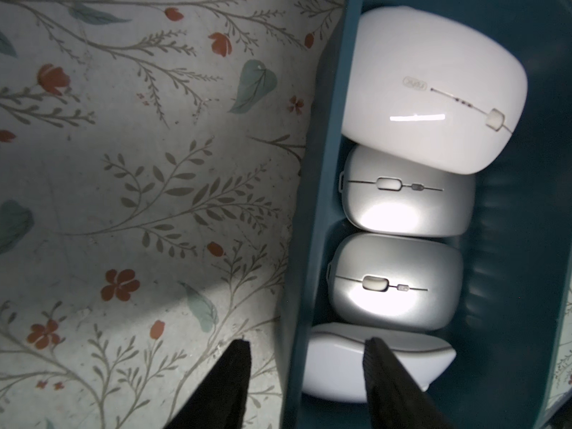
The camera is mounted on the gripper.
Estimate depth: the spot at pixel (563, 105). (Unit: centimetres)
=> About 13.1 centimetres.
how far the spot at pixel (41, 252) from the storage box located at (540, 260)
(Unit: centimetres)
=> About 26.3 centimetres.
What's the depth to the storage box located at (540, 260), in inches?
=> About 5.2 inches.
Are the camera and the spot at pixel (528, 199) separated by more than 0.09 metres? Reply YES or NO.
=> YES.
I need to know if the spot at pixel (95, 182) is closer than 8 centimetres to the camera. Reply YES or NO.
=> NO.
